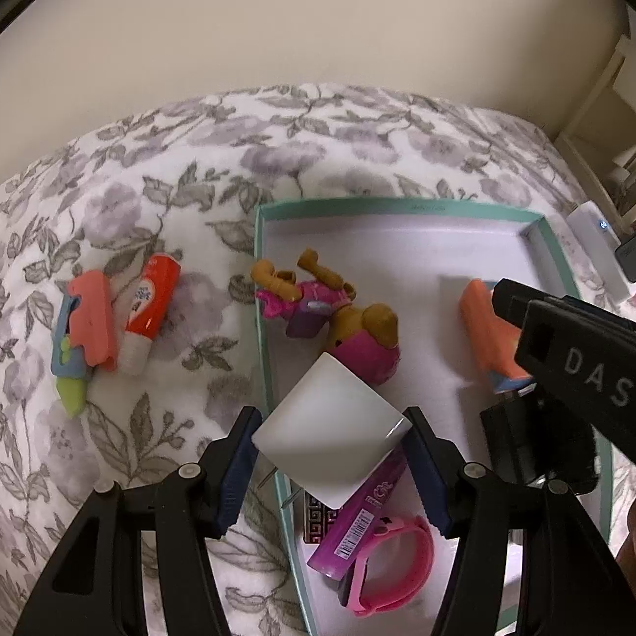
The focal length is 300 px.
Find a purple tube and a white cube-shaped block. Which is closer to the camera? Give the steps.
Purple tube: at (364, 519), depth ≈ 12.5 cm
White cube-shaped block: at (330, 436), depth ≈ 9.4 cm
Compare the depths: 9.4 < 12.5
Answer: white cube-shaped block
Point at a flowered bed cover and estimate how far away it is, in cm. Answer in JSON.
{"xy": [134, 196], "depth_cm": 19.7}
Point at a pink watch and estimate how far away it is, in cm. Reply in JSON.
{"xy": [389, 563], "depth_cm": 13.5}
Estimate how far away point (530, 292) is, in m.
0.107
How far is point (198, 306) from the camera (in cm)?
17.6
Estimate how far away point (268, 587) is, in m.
0.128
